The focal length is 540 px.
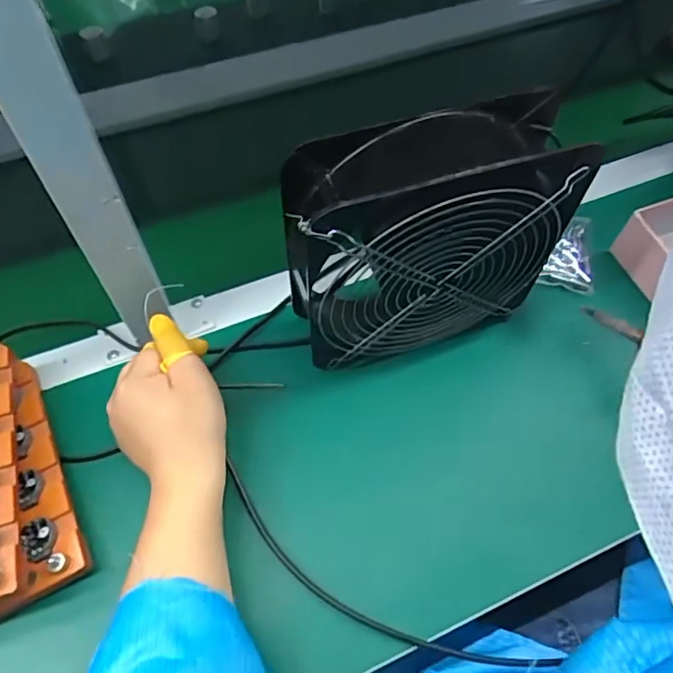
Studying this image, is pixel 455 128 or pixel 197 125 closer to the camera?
pixel 455 128

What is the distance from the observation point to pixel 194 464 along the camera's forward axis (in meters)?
0.379

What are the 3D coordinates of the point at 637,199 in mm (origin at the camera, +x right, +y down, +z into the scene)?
(325, -148, 589)

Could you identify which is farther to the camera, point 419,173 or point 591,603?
point 591,603

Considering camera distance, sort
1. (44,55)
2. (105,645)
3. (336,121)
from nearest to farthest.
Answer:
(44,55)
(105,645)
(336,121)

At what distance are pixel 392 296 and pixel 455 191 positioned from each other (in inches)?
3.88

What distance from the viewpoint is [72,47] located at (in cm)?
71.8

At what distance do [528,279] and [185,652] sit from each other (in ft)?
1.178

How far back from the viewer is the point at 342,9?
2.509 ft

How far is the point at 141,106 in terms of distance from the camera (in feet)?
2.234

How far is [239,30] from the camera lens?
2.540 feet

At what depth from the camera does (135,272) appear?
40.9 centimetres

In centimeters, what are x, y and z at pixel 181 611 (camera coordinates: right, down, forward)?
(-9.2, 16.3, 32.2)

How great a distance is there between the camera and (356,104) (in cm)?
75.5

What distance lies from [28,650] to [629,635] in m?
0.403

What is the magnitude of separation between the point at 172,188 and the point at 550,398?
56.3 cm

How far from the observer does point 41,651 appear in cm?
37.3

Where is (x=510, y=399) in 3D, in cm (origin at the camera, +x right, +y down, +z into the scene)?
(15.4, 5.6, 48.0)

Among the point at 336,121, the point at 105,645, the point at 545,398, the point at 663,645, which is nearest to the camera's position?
the point at 105,645

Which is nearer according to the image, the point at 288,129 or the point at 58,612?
the point at 58,612

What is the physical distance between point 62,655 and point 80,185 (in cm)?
31.8

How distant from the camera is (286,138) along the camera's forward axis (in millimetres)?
754

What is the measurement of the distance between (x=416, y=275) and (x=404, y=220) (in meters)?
0.065
